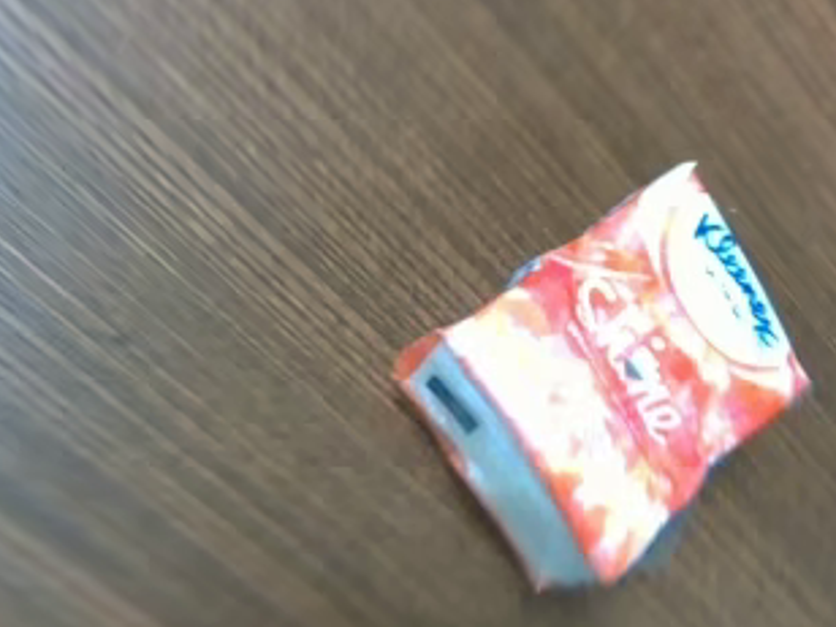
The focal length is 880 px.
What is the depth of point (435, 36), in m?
0.186
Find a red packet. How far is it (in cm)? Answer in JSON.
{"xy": [620, 367], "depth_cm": 16.1}
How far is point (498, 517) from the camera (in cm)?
17.0
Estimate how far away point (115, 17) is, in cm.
15.6
